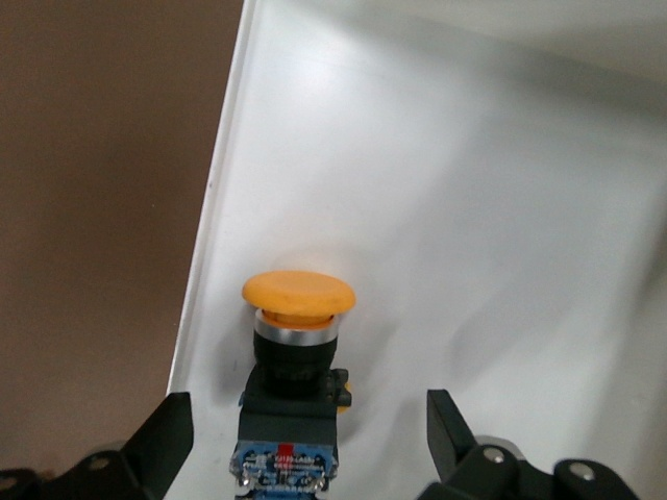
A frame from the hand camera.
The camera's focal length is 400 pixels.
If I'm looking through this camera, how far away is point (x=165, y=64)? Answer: 0.348m
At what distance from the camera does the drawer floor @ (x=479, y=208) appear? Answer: 0.151m
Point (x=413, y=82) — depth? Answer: 0.144m
